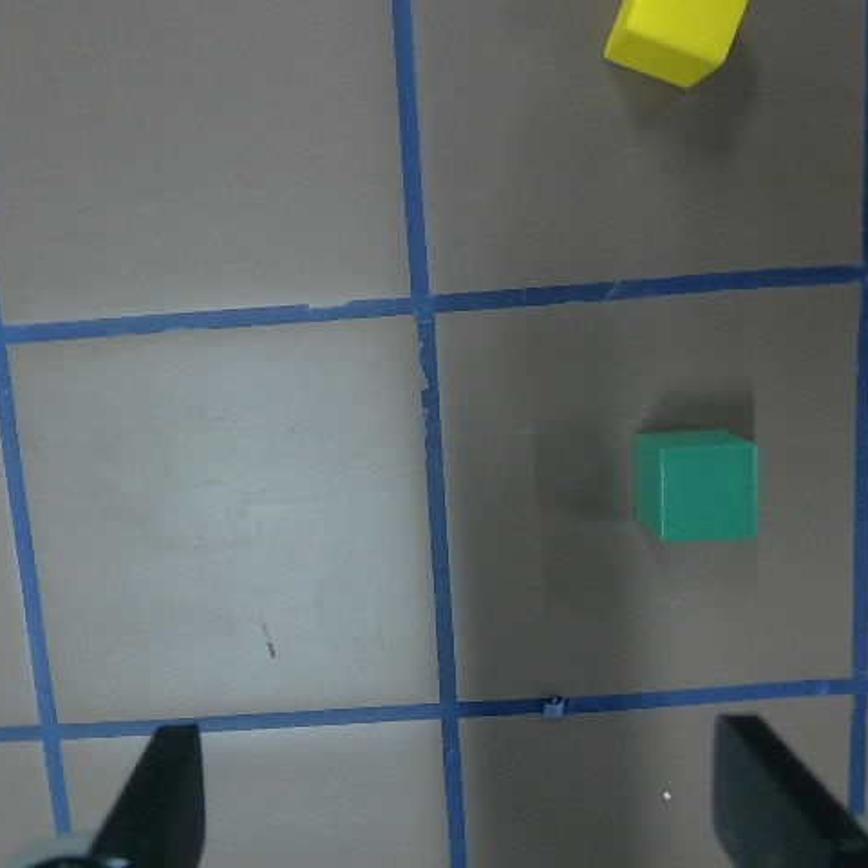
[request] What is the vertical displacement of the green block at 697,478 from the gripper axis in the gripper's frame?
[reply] To bring the jaws onto the green block at 697,478 vertically in the wrist view, the gripper should travel 0.008 meters up.
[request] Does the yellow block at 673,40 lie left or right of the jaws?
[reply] To center on the yellow block at 673,40, the arm must translate right.
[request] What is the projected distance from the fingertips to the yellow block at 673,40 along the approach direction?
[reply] Looking down the gripper's axis, the fingertips are behind the yellow block at 673,40 by 0.252 meters.
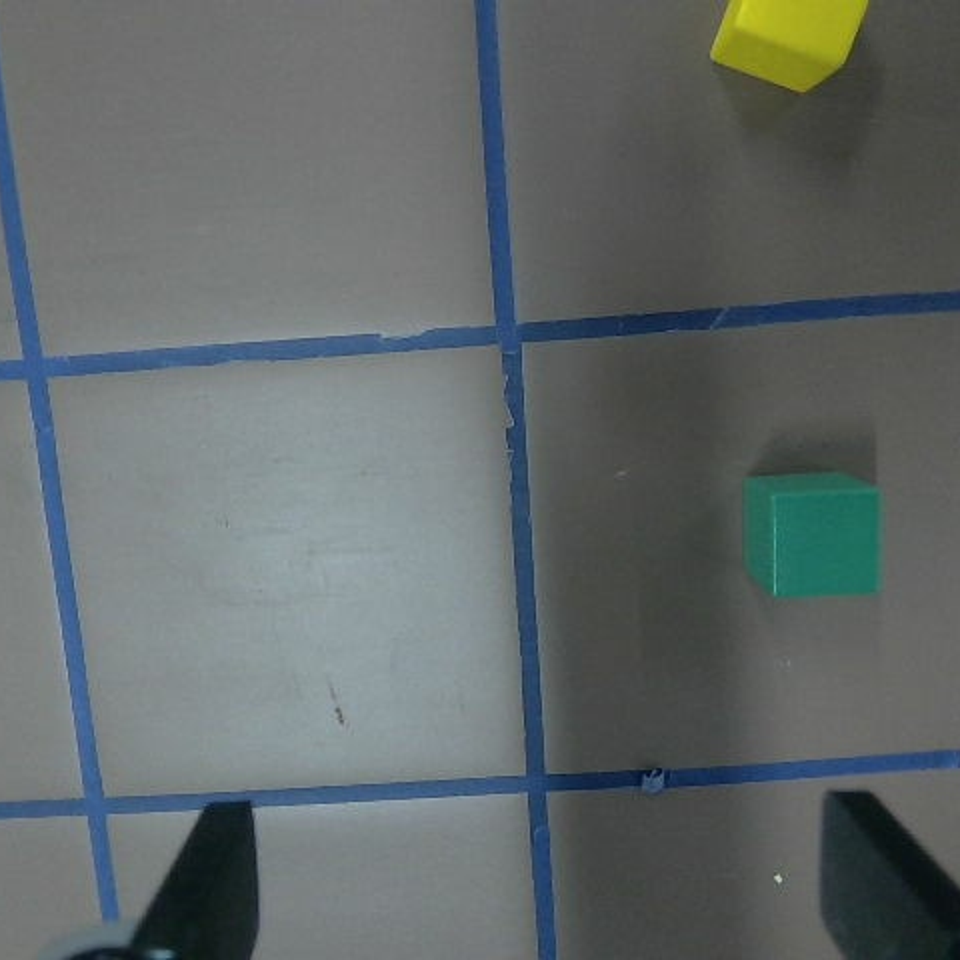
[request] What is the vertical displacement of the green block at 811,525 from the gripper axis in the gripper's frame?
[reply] To bring the jaws onto the green block at 811,525 vertically in the wrist view, the gripper should travel 0.010 meters up.
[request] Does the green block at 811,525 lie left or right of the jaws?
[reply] To center on the green block at 811,525, the arm must translate right.
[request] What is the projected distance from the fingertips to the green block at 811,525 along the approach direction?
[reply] Looking down the gripper's axis, the fingertips are behind the green block at 811,525 by 0.264 meters.
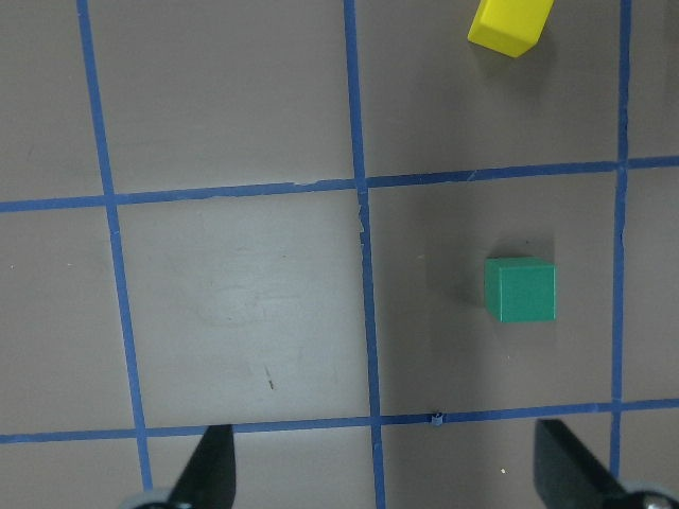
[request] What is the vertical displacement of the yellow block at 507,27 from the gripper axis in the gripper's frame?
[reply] To bring the jaws onto the yellow block at 507,27 vertically in the wrist view, the gripper should travel 0.215 meters up.
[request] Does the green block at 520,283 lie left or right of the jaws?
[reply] To center on the green block at 520,283, the arm must translate right.
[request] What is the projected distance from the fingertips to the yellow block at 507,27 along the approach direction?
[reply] Looking down the gripper's axis, the fingertips are behind the yellow block at 507,27 by 0.254 meters.
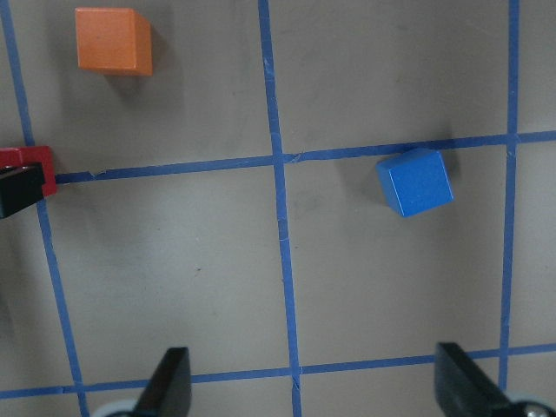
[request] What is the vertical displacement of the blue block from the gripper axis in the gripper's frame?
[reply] To bring the jaws onto the blue block vertically in the wrist view, the gripper should travel 0.067 meters up.
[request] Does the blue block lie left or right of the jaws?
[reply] To center on the blue block, the arm must translate right.
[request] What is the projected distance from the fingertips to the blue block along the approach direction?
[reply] Looking down the gripper's axis, the fingertips are behind the blue block by 0.209 meters.
